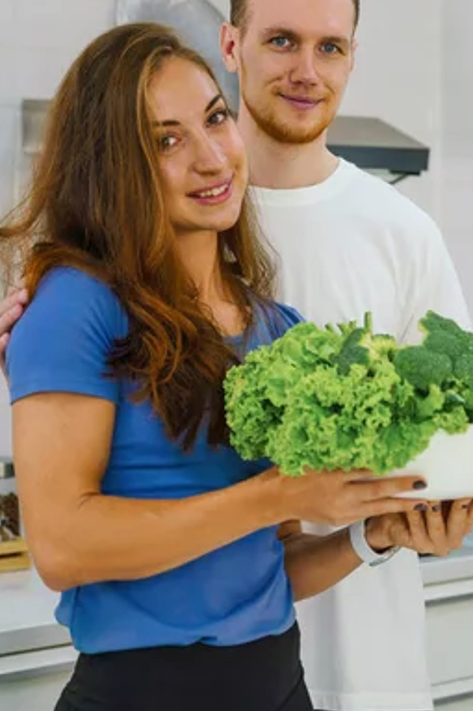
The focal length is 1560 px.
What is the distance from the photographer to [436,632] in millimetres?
3209

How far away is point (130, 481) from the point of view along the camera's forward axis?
1603 millimetres

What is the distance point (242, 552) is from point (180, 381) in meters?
0.20

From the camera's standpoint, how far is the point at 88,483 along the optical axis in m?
1.54

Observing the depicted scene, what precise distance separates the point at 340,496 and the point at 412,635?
0.66 metres

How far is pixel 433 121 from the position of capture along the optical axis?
3920 millimetres

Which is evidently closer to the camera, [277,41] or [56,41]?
[277,41]

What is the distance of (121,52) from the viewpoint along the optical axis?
5.41ft

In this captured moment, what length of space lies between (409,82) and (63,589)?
2.52 m

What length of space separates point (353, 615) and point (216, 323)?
56 centimetres

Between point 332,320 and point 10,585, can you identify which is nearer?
point 332,320

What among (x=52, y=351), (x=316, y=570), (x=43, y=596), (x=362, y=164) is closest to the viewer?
(x=52, y=351)

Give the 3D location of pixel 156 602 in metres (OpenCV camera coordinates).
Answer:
(-0.08, 0.25, 1.60)

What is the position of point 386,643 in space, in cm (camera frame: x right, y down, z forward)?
(20, 38, 210)

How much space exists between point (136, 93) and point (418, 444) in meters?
0.48

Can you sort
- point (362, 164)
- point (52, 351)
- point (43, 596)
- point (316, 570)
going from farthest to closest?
point (362, 164) → point (43, 596) → point (316, 570) → point (52, 351)

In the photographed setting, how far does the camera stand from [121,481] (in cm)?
160

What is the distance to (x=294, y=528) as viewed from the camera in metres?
1.91

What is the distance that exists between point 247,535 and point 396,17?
2.44m

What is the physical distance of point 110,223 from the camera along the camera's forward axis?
1611 millimetres

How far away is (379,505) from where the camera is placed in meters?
1.55

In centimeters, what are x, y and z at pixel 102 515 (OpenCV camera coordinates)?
(-13, 15, 152)

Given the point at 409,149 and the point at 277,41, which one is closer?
the point at 277,41
